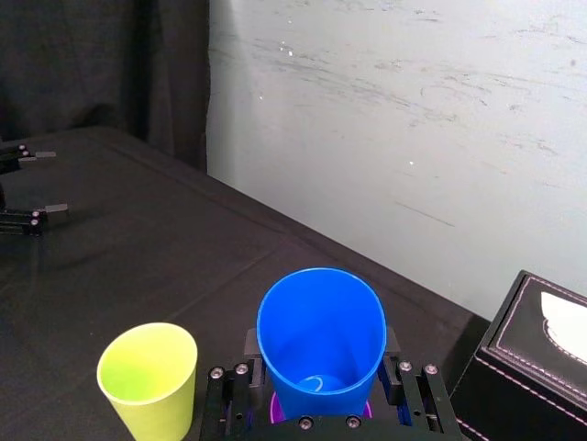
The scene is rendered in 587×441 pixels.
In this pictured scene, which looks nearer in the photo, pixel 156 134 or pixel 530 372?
pixel 530 372

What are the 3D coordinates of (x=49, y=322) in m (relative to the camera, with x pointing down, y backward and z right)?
(0.097, -0.359, -0.248)

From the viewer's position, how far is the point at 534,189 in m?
0.558

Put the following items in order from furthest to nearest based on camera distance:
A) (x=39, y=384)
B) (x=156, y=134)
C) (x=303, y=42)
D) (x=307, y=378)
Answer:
(x=156, y=134) > (x=303, y=42) > (x=39, y=384) > (x=307, y=378)

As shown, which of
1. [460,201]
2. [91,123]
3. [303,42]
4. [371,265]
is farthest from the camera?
[91,123]

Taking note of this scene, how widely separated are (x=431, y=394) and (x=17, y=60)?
0.862 metres

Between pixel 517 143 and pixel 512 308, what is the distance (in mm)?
357

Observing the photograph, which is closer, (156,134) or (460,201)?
(460,201)

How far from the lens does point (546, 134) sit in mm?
521

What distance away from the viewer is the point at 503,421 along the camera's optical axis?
270 mm

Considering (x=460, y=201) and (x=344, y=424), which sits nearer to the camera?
(x=344, y=424)

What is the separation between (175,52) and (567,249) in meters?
0.836

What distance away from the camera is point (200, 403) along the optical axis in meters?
0.305

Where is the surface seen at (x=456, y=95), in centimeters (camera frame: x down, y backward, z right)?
(-21.2, -58.0, 25.7)

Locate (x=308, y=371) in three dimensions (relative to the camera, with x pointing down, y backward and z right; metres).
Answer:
(0.085, -0.211, 0.007)

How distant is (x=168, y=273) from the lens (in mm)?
434

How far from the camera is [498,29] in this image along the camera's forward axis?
1.676ft

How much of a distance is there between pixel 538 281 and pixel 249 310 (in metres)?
0.284

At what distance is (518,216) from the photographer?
1.930 ft

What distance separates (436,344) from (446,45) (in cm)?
45.7

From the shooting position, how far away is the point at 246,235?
512 mm

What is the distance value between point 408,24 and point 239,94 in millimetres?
451

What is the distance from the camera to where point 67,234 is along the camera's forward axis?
0.479 m
